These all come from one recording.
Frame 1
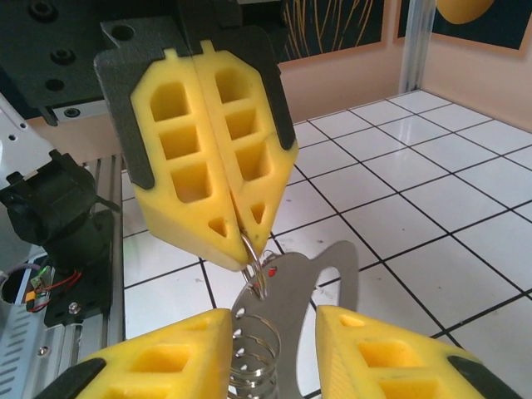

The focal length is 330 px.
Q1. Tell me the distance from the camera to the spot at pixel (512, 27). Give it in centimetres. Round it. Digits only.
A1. 59

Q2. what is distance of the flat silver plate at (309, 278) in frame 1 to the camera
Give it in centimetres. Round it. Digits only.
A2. 12

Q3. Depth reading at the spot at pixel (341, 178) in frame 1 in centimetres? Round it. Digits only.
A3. 53

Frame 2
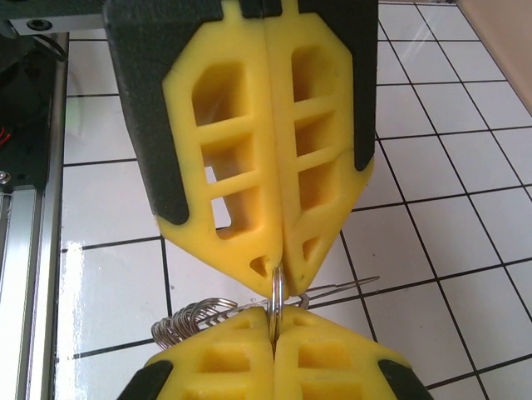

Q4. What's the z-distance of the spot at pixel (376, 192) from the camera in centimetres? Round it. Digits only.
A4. 42

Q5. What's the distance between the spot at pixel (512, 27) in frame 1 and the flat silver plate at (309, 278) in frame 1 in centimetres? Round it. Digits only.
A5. 72

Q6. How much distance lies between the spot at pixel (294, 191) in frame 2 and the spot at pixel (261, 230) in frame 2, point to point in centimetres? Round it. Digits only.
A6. 1

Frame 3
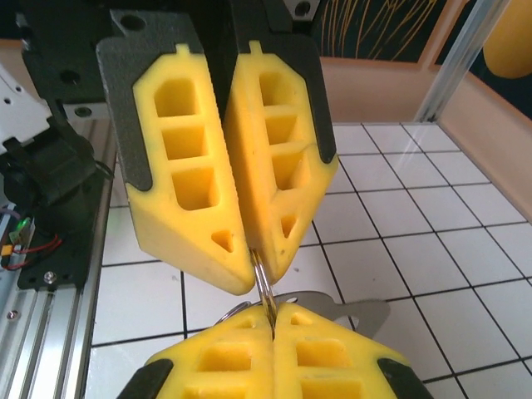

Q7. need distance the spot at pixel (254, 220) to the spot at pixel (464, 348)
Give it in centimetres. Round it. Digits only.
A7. 44

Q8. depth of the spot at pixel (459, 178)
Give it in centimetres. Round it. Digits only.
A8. 64

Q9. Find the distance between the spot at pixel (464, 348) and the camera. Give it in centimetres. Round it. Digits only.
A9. 40

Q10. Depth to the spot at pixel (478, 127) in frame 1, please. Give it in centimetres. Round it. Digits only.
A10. 61

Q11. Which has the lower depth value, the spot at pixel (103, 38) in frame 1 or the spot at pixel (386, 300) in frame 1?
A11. spot at pixel (103, 38) in frame 1

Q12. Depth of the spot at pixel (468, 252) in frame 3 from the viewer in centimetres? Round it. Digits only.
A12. 51

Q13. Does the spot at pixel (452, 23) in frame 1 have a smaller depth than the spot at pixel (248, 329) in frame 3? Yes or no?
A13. No

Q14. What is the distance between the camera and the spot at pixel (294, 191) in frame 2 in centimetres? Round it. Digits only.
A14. 7

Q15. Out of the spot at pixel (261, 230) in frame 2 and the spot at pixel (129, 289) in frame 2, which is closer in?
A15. spot at pixel (261, 230) in frame 2

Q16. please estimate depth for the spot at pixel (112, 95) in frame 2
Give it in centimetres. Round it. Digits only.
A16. 42

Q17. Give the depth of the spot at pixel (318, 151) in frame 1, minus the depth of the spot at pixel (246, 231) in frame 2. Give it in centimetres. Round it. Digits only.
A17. 54

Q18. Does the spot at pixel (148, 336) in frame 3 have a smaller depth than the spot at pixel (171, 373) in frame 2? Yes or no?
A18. No

